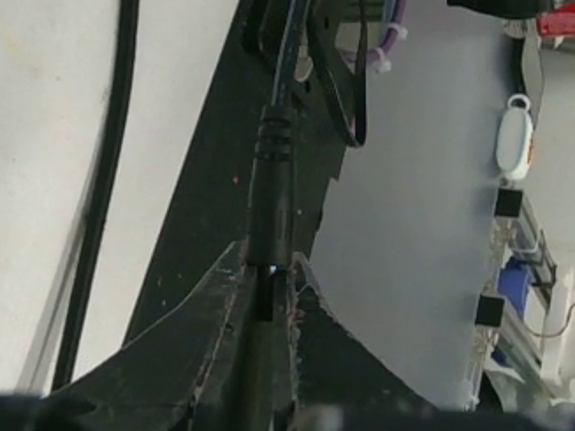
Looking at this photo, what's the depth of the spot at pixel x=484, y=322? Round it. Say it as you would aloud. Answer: Seventy-eight centimetres.
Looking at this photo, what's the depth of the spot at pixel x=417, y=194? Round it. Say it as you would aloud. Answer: Fifty-nine centimetres.
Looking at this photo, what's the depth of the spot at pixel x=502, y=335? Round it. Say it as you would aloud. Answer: Eighty-one centimetres.
